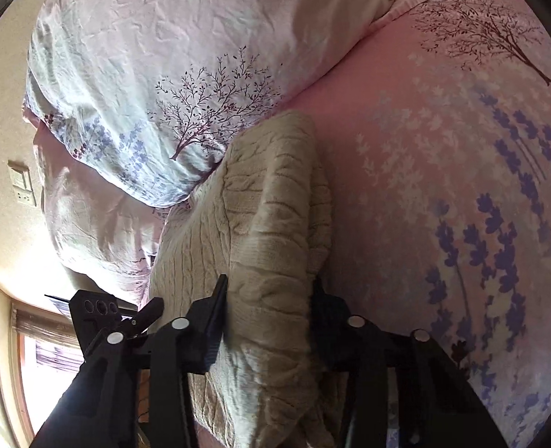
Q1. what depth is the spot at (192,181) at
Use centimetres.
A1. 26.6 centimetres

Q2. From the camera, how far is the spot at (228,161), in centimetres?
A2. 15.3 centimetres

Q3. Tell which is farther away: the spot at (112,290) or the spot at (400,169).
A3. The spot at (112,290)

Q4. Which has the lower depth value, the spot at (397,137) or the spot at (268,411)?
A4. The spot at (268,411)

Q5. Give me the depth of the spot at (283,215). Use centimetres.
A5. 9.8 centimetres

